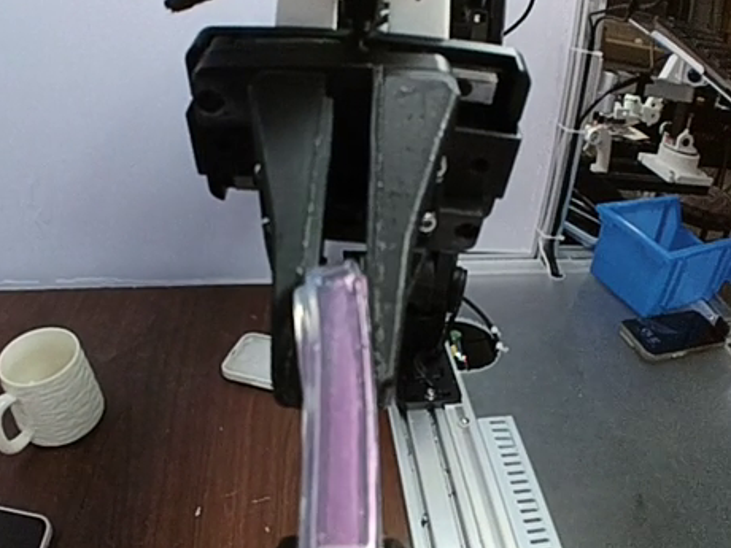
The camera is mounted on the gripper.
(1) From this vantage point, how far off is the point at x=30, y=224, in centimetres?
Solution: ~70.7 centimetres.
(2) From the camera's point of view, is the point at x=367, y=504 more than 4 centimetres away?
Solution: Yes.
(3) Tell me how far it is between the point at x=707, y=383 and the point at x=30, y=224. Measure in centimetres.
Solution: ~98.3 centimetres.
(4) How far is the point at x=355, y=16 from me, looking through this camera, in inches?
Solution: ~6.5 inches.
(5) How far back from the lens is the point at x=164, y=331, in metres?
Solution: ~0.633 metres.
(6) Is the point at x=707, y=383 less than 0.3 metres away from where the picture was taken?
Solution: No.
